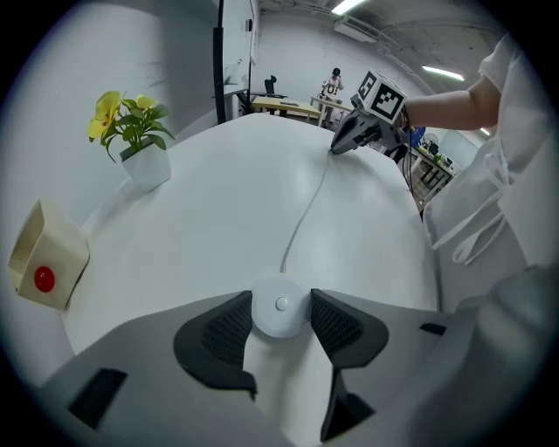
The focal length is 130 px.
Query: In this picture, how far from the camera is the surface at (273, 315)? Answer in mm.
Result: Looks like 99 mm.
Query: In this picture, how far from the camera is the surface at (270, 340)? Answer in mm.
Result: Looks like 89 mm.
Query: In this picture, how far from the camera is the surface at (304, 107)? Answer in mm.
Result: Looks like 1009 mm.
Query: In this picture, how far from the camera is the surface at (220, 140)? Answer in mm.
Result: Looks like 272 mm.
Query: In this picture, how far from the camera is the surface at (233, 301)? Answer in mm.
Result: Looks like 85 mm.
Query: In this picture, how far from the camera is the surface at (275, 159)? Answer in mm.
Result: Looks like 240 mm.
